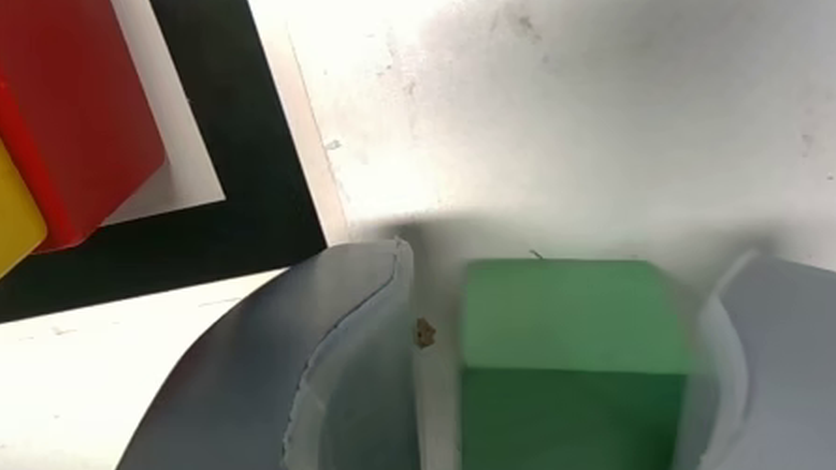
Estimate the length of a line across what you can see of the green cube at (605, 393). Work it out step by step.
Actual size ~ 3.5 cm
Edge pixels: (461, 393), (683, 393)
Apparent size = 683 - 461 = 222 px
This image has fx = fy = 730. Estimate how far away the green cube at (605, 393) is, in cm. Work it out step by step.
Depth = focal length * actual size / apparent size = 730 * 3.5 / 222 = 11.5 cm
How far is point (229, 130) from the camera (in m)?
0.146
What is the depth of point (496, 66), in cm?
13.5
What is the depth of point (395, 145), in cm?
14.5
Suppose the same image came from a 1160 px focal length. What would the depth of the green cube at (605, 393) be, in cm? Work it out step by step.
Depth = focal length * actual size / apparent size = 1160 * 3.5 / 222 = 18.3 cm
